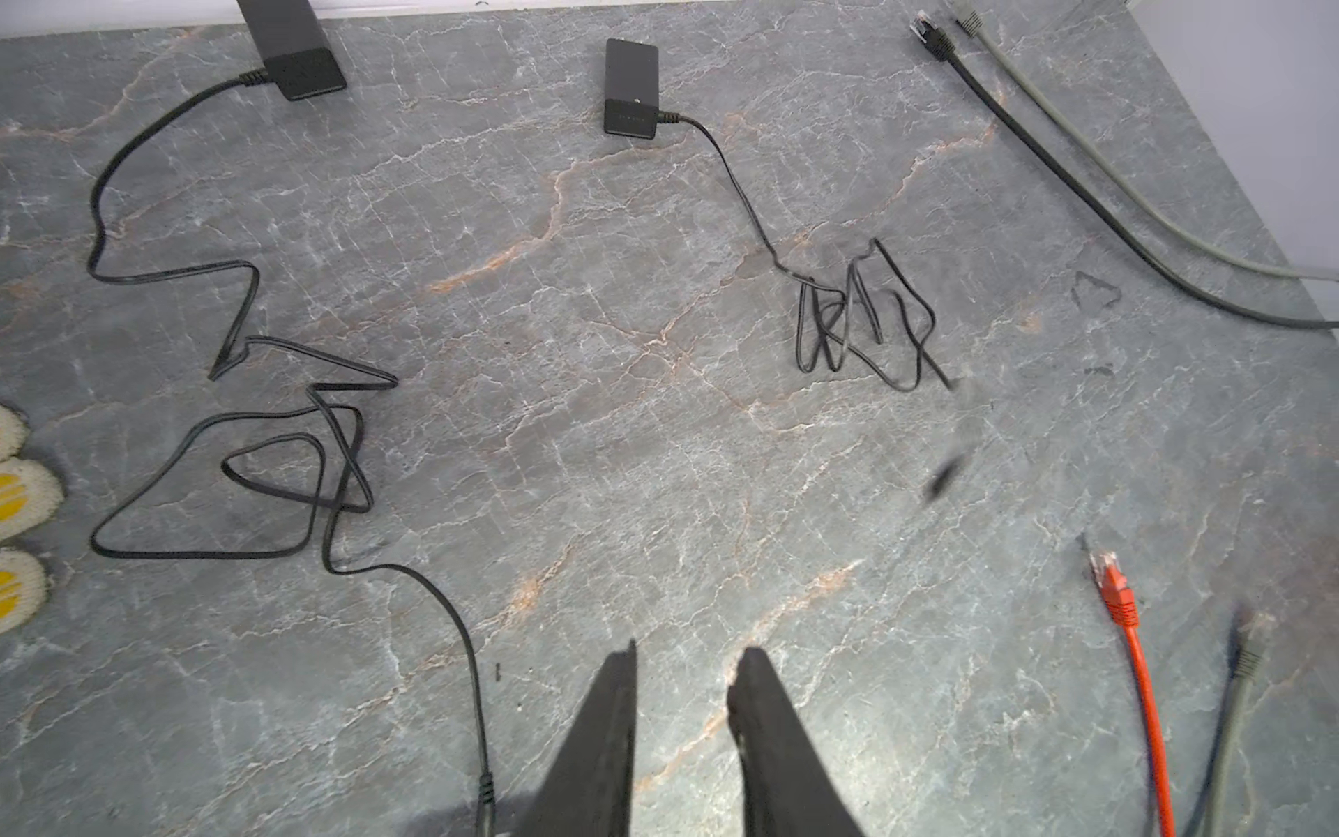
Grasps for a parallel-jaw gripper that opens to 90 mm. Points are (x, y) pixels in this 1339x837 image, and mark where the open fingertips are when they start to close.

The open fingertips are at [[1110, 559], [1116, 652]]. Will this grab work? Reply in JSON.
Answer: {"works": false, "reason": "slips"}

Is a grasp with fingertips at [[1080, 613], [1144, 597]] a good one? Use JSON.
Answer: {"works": true}

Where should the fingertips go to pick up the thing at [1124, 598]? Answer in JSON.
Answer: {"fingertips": [[1085, 632], [1136, 570]]}

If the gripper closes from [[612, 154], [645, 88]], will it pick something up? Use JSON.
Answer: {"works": false, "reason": "finger_hits_object"}

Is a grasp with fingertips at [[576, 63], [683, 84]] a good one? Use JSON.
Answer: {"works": true}

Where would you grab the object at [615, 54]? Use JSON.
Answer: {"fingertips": [[590, 93], [668, 106]]}

